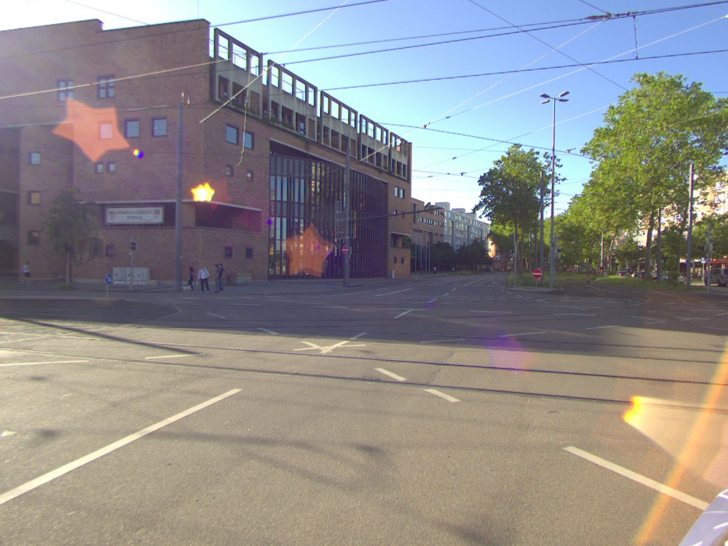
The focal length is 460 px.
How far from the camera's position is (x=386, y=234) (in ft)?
208

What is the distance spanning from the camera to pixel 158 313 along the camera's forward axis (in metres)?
13.6

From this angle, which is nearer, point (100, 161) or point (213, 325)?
point (213, 325)

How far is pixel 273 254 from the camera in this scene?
43110mm

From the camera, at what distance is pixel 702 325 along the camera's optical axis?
12.5 metres

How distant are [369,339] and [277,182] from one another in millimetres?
38982

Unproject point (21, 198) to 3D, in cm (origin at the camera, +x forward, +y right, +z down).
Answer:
(3979, -2985, -625)

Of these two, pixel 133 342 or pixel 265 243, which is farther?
pixel 265 243

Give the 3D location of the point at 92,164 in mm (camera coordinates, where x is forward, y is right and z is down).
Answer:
(37813, -22471, -8604)

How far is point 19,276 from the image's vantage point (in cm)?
4008

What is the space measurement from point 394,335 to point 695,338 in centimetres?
663

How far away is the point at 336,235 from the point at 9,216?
114ft

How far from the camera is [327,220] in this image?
46.2 meters

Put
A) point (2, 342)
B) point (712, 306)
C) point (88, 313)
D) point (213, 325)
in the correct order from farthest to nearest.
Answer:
point (712, 306), point (88, 313), point (213, 325), point (2, 342)

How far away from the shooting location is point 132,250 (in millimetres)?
37028

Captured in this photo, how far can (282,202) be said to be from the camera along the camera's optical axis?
43.6 metres

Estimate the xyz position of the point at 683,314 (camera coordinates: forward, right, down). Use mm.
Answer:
(15521, 10928, 1348)

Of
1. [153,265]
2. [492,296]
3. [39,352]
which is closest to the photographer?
[39,352]

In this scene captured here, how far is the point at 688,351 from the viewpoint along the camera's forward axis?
8348mm

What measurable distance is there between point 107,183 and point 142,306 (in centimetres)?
2667

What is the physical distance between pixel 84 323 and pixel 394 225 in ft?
181

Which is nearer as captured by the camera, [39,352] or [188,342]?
[39,352]

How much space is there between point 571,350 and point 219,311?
9.96 m
